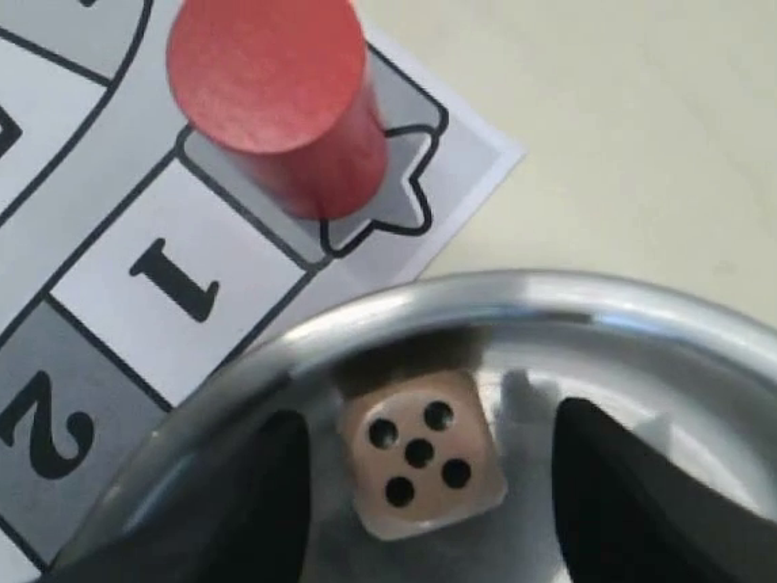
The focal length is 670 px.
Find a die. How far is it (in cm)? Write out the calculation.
Pixel: (427, 473)
Edges: (397, 383), (440, 527)
Apparent span = sqrt((440 - 397)**2 + (527 - 383)**2) = 150 px
Actual span ~ 2.9 cm
Depth = focal length * actual span / apparent span = 670 * 2.9 / 150 = 13.0 cm
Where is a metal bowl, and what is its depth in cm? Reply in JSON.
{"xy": [720, 392], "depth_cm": 13.7}
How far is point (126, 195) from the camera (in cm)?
16.7
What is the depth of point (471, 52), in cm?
16.9
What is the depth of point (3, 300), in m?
0.17
